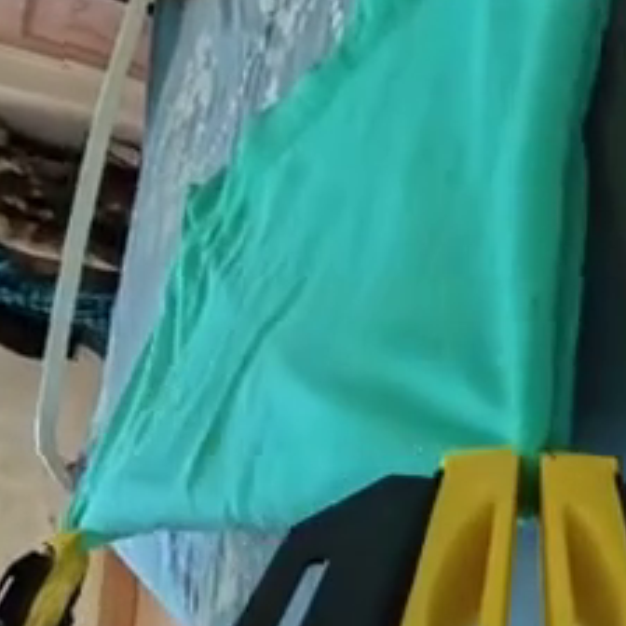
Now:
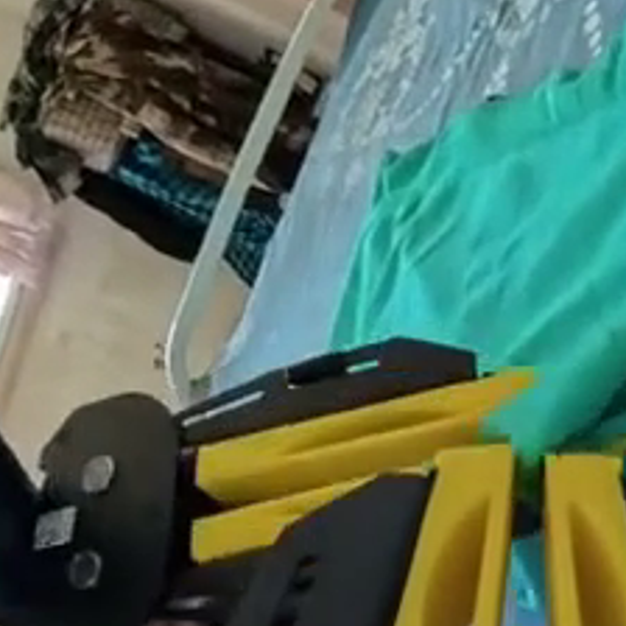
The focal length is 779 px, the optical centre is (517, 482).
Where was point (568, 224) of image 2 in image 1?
[329, 200]
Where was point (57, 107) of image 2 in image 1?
out of view
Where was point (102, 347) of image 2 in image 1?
out of view
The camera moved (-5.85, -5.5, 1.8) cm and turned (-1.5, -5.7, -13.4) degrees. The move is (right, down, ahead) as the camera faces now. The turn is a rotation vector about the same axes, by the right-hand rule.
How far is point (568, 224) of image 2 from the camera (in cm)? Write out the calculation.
Same point in image 1: (329, 200)
Lens distortion: too large to triangulate
Estimated depth: about 46.4 cm
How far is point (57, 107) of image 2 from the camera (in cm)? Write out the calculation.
Same point in image 1: out of view, so can't triangulate
Estimated depth: about 212.5 cm
